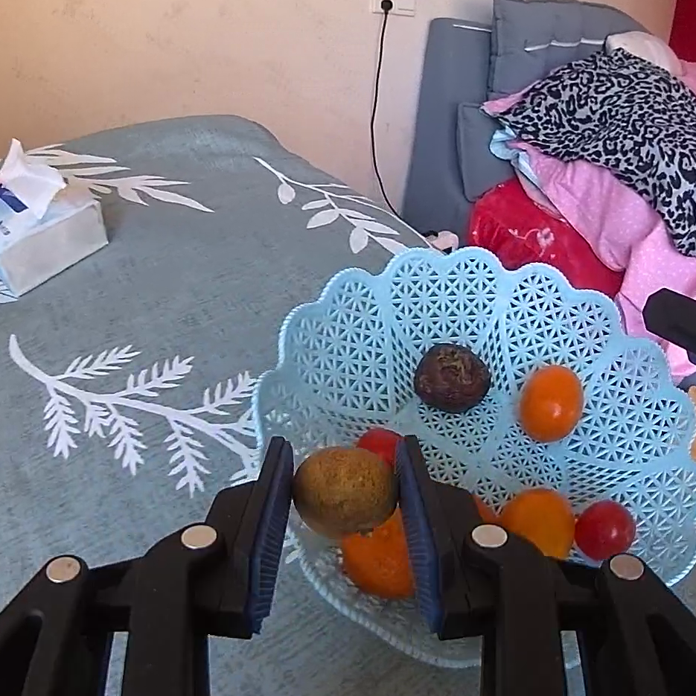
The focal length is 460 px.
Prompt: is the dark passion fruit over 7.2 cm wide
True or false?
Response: false

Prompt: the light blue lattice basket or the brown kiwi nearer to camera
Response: the brown kiwi

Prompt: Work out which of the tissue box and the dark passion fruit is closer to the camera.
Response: the dark passion fruit

